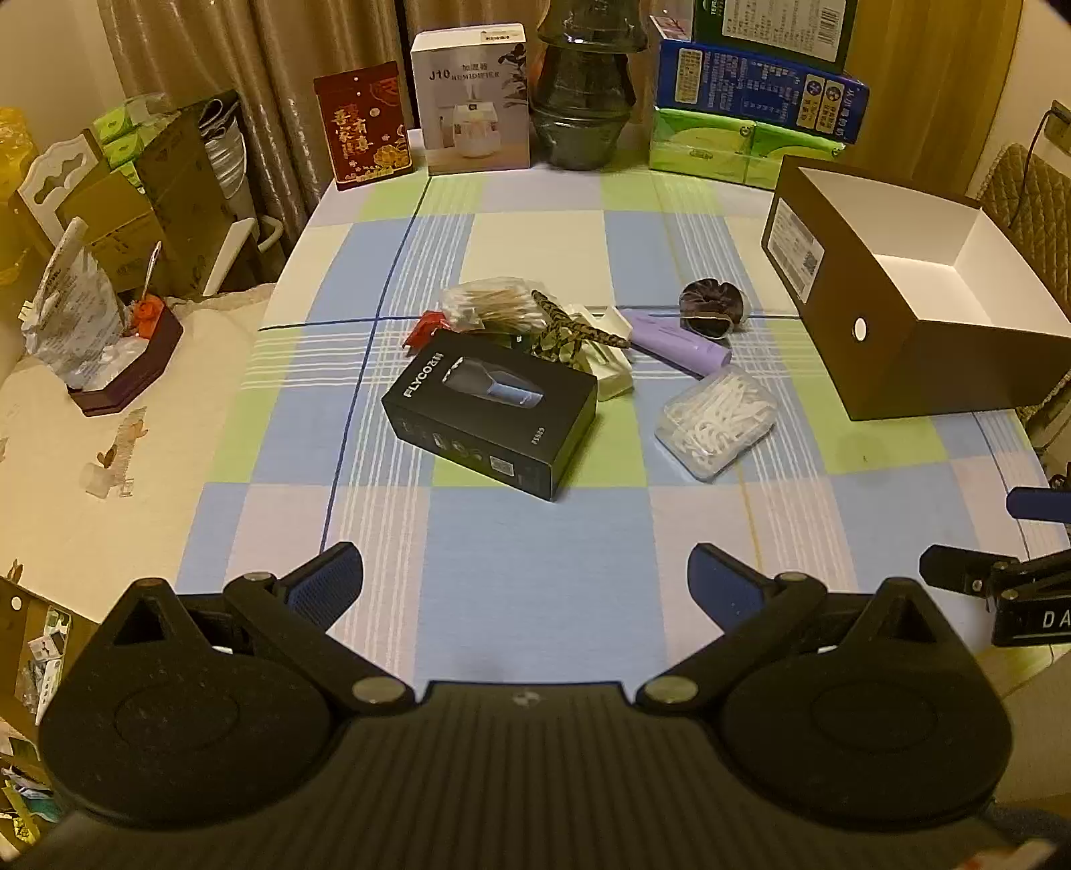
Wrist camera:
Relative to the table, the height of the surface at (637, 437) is 0 centimeters.
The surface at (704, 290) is 3 centimeters above the table.
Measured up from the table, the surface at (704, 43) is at 19 centimeters.
